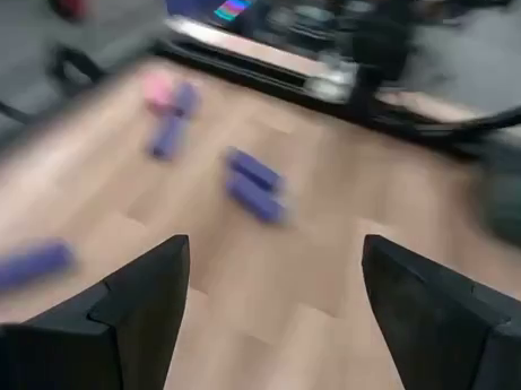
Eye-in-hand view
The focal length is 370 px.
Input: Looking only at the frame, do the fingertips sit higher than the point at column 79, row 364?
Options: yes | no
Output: yes
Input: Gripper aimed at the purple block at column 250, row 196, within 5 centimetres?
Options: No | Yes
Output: No
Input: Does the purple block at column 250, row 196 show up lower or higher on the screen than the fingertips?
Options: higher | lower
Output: higher
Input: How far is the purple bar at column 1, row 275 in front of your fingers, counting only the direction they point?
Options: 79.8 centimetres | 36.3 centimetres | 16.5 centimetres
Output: 16.5 centimetres
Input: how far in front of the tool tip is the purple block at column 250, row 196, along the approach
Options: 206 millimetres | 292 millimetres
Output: 292 millimetres
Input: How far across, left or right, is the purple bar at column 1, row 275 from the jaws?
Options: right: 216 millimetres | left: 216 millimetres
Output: left: 216 millimetres
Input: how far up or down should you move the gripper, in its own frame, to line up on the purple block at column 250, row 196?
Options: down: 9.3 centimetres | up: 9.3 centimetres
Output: down: 9.3 centimetres
